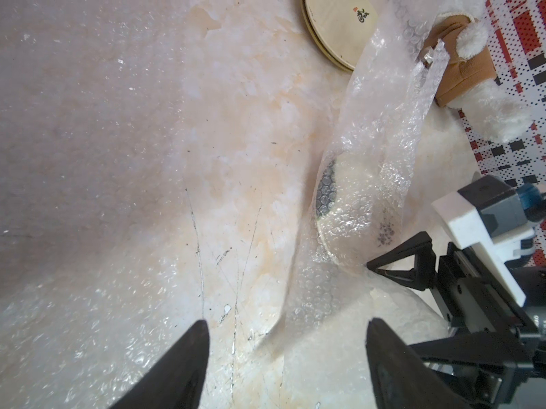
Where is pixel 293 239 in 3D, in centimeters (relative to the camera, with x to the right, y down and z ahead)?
(2.3, 3.7, 25.5)

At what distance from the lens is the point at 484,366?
146 mm

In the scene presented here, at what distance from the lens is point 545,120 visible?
42.4 cm

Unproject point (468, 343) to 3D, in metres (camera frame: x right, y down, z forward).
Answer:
(0.140, 0.093, 0.157)

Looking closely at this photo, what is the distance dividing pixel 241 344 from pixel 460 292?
0.210 m

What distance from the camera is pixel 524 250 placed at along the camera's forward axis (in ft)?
0.501

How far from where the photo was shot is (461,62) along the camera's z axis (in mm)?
365

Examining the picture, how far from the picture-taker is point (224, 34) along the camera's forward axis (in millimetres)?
255

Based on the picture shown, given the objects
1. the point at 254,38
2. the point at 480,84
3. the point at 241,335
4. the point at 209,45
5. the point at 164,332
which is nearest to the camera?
the point at 164,332

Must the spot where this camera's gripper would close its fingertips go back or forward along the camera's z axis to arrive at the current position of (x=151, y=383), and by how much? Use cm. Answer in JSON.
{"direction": "back", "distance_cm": 3.0}

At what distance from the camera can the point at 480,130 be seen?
1.226 feet

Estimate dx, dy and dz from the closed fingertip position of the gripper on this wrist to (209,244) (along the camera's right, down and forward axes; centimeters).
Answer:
(-6.4, -1.5, 12.0)

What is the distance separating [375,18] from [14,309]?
52.1cm

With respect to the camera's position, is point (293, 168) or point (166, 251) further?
point (293, 168)

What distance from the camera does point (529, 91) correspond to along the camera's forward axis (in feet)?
1.397

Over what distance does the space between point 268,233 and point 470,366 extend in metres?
0.184

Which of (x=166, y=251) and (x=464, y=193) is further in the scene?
(x=166, y=251)

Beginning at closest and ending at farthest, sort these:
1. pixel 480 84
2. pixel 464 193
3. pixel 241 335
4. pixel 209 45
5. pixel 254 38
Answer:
pixel 464 193, pixel 241 335, pixel 209 45, pixel 254 38, pixel 480 84

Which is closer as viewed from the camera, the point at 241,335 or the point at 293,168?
the point at 241,335

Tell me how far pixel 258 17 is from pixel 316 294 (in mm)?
317

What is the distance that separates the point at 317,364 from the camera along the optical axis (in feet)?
0.807

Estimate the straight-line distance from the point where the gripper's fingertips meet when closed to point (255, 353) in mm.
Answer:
150

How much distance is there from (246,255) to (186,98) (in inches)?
6.07

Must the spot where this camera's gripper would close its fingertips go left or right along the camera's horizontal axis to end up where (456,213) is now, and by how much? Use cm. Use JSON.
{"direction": "right", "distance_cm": 12.6}

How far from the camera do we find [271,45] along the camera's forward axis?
28.2cm

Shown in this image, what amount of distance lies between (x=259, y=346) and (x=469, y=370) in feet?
0.554

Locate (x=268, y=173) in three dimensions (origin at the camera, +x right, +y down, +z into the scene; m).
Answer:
(-0.004, -0.032, 0.254)
